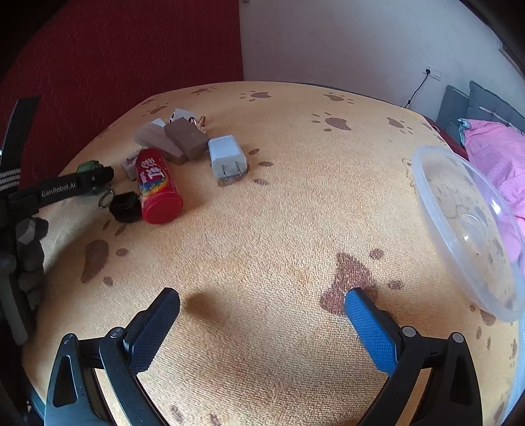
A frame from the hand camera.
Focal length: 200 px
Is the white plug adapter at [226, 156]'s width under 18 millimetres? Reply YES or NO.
NO
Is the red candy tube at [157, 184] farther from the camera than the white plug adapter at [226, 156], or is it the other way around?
the white plug adapter
